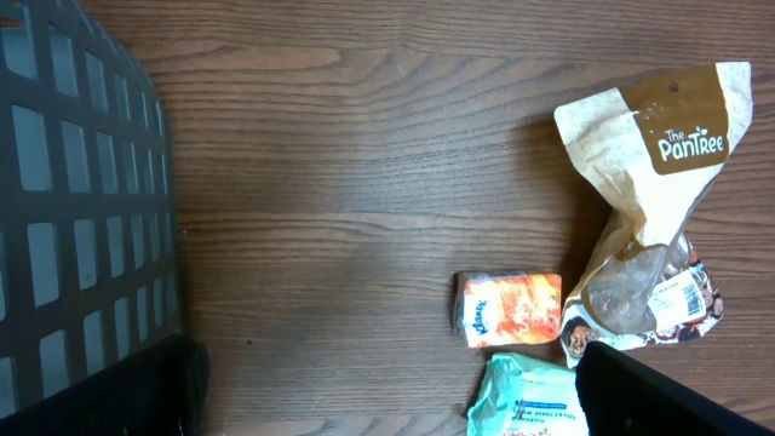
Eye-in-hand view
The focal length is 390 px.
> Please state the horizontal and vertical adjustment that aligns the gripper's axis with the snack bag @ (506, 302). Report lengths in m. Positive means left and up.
(-0.09, -0.11)
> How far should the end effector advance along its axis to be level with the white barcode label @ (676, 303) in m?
0.17
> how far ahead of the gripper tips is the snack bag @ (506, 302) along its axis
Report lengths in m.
0.16
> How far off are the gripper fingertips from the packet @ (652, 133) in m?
0.24
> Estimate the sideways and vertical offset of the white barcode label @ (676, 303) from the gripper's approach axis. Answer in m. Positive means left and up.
(-0.22, -0.12)
